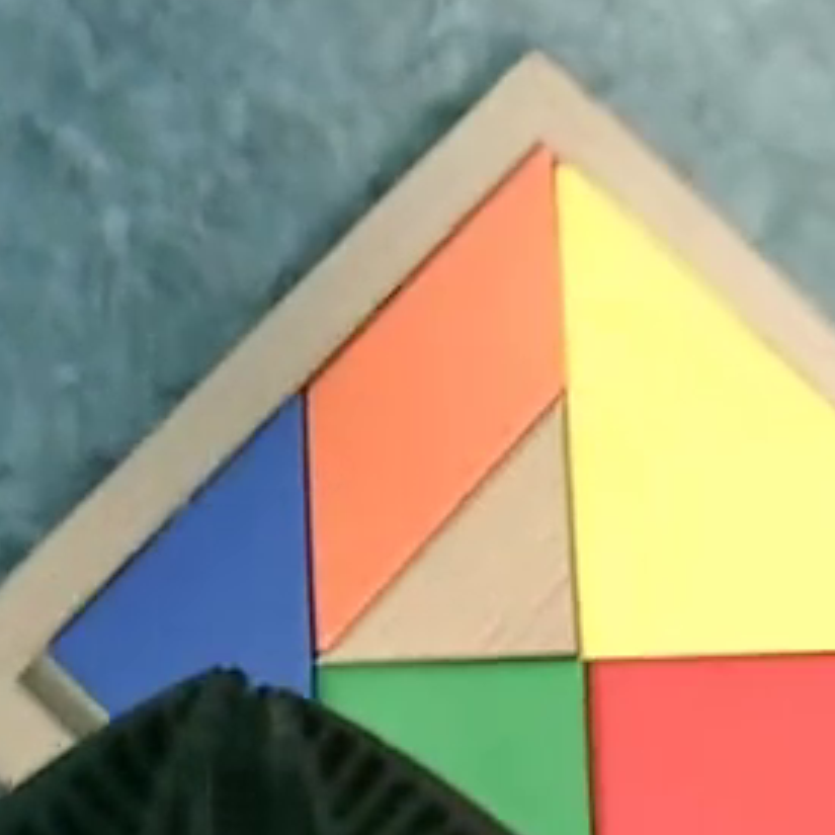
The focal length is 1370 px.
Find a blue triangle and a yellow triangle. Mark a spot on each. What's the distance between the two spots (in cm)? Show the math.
Blue triangle: pixel (214, 593), depth ≈ 18.0 cm
Yellow triangle: pixel (745, 523), depth ≈ 18.3 cm
Gap in the image plane ≈ 7.1 cm
Depth gap = 18.3 − 18.0 = 0.3 cm
Distance = √(gap in the image plane² + depth gap²) = √(7.1² + 0.3²) = 7.1 cm
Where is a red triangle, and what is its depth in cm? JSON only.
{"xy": [772, 790], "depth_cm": 17.8}
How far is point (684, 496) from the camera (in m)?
0.183
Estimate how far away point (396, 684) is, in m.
0.177
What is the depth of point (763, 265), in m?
0.191
